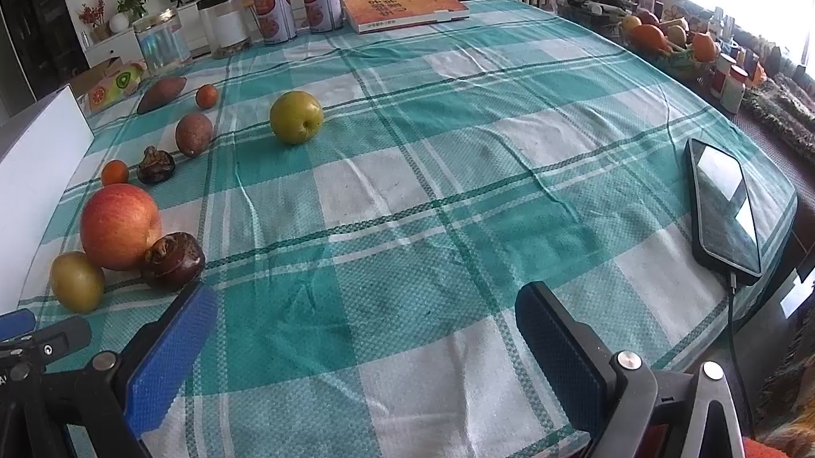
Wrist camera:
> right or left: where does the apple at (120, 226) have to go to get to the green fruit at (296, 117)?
right
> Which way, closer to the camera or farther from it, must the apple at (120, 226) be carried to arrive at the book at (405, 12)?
farther
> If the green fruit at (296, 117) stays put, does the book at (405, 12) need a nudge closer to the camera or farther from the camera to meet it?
closer
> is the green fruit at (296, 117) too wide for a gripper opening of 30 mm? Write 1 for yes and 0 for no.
1
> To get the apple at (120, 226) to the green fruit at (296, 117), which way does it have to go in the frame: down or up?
up
